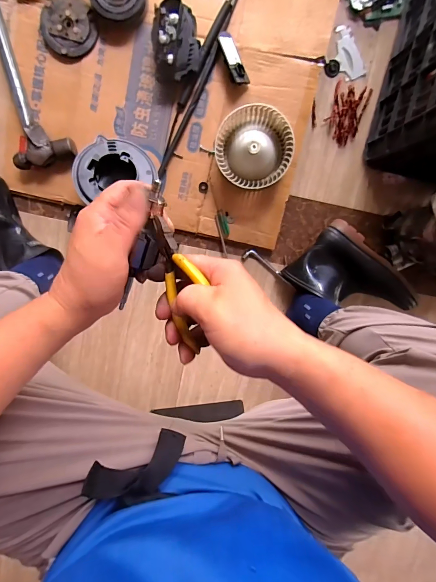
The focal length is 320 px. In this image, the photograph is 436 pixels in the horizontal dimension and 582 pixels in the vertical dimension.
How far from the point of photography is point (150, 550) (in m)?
0.216

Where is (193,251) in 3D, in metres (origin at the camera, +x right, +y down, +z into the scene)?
(-0.055, -0.089, 0.707)

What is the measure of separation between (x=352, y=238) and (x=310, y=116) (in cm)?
26.3

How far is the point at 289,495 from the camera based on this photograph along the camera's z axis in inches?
14.82

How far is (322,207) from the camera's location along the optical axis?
0.705 m

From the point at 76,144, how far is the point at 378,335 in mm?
656

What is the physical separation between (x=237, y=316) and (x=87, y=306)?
123mm

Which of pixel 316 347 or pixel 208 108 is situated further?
pixel 208 108

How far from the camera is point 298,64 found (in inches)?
23.75

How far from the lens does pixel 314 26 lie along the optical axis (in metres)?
0.585

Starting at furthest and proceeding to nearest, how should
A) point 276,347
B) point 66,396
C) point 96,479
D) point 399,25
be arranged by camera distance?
point 399,25 → point 66,396 → point 96,479 → point 276,347

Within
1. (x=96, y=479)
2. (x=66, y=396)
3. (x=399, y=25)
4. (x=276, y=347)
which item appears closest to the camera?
(x=276, y=347)

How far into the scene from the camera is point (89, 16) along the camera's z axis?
61.1cm

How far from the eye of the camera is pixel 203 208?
681mm

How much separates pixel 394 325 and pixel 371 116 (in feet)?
1.602

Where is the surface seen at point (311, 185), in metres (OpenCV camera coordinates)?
(0.204, -0.231, 0.694)

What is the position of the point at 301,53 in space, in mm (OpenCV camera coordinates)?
(157, -445, 593)

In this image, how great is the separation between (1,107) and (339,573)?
90.6cm

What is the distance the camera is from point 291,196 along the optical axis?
2.271 ft

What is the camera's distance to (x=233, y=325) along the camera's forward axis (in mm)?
217

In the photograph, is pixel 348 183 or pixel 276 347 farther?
pixel 348 183

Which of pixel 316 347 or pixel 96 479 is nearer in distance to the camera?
pixel 316 347

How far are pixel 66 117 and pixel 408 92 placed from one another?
0.644 meters
